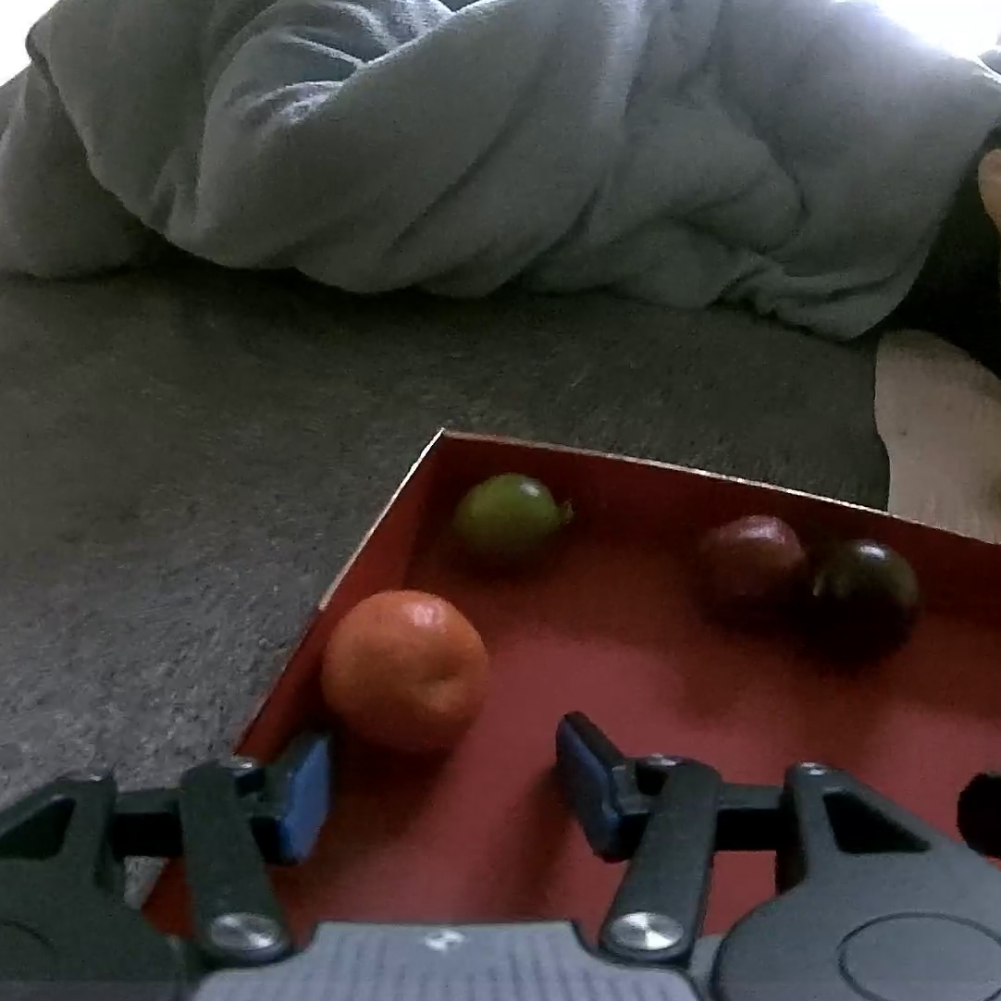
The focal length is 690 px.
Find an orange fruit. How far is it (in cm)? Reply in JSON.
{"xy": [403, 671], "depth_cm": 14.5}
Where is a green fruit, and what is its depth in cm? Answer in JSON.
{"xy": [510, 518], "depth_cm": 20.2}
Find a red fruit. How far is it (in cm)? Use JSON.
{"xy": [751, 556], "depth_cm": 18.4}
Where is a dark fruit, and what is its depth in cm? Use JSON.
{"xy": [861, 585], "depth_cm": 16.9}
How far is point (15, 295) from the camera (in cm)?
41.8
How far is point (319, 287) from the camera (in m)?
0.38
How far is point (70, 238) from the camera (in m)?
0.39
